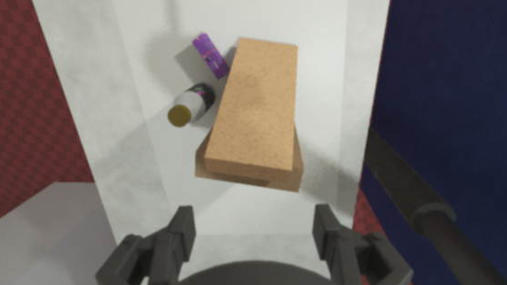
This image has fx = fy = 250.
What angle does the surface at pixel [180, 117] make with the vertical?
90 degrees
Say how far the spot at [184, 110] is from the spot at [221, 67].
12.1 centimetres
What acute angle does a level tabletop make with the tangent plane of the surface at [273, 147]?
60 degrees
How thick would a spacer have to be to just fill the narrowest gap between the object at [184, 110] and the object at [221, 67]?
2.3 centimetres
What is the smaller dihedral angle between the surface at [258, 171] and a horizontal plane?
30 degrees
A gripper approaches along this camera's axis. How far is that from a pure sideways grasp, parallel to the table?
66 degrees
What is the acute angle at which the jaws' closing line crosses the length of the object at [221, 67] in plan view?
57 degrees
